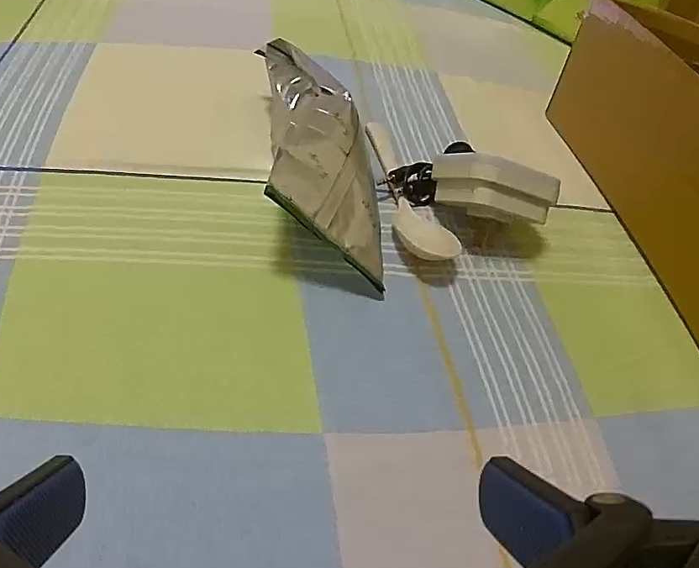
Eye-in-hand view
Prompt: Locate the white charger with one point.
Response: (494,185)

Prompt: Please identify which of the silver foil pouch and pixel (422,186) is nearest the camera.
Response: the silver foil pouch

Prompt: How much further away from here is pixel (568,335) than pixel (94,391)? [centimeters] Don't use digits.
Response: nine centimetres

Prompt: Locate a white spoon with one point.
Response: (422,233)

Prompt: Which lies at the greater depth: pixel (596,413) or pixel (219,450)?
Response: pixel (596,413)

